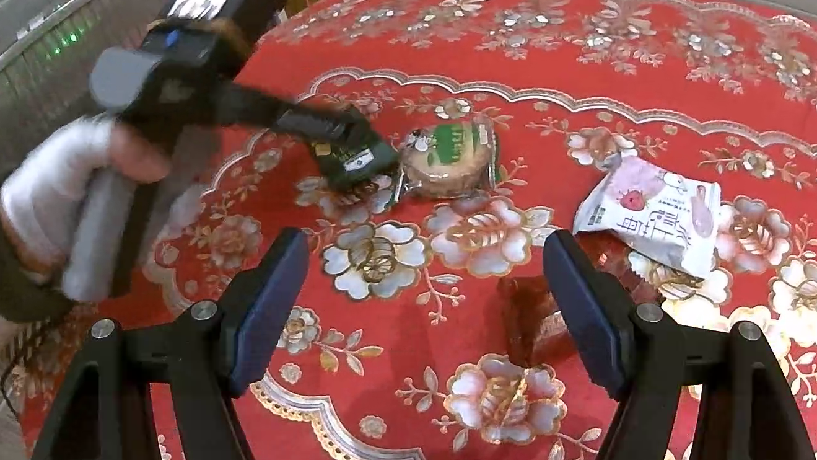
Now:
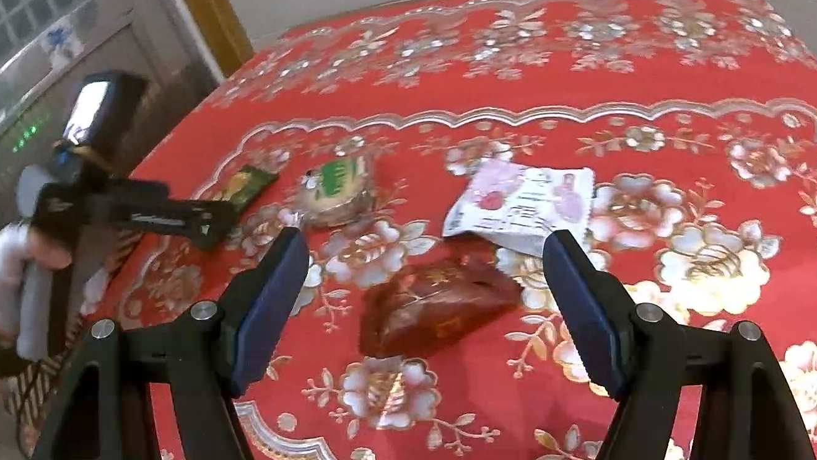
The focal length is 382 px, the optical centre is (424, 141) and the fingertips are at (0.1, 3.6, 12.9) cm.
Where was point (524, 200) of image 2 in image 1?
[666, 206]
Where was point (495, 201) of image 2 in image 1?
[637, 201]
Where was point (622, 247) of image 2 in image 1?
[742, 269]
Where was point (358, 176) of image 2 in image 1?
[481, 146]
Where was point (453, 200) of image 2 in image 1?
[584, 191]
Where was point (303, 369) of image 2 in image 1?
[398, 365]
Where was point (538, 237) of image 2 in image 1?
[678, 246]
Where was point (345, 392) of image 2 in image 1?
[454, 397]
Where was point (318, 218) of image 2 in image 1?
[425, 186]
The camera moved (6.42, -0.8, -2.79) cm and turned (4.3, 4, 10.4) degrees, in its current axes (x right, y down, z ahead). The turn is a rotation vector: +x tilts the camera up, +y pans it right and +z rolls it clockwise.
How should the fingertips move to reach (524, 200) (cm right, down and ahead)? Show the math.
Same point in image 1: (666, 206)
Lens distortion: too large to triangulate
Estimated depth ~ 20.3 cm
Right of the camera ~ 5.5 cm
Down from the camera ~ 3.2 cm
Offset = (right, down, depth) - fingertips = (5.5, 3.2, 20.3) - (0.1, 3.6, 12.9) = (5.4, -0.4, 7.4) cm
Between the fingers? no
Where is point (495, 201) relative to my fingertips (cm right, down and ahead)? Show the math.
Same point in image 1: (637, 201)
Lens distortion: too large to triangulate
Estimated depth ~ 20.9 cm
Right of the camera = (x - centre x) * depth / focal length = (495 - 424) * 20.9 / 382 = 3.9 cm
Down from the camera = (y - centre y) * depth / focal length = (201 - 141) * 20.9 / 382 = 3.3 cm
Offset = (right, down, depth) - fingertips = (3.9, 3.3, 20.9) - (0.1, 3.6, 12.9) = (3.8, -0.3, 8.0) cm
Between the fingers? no
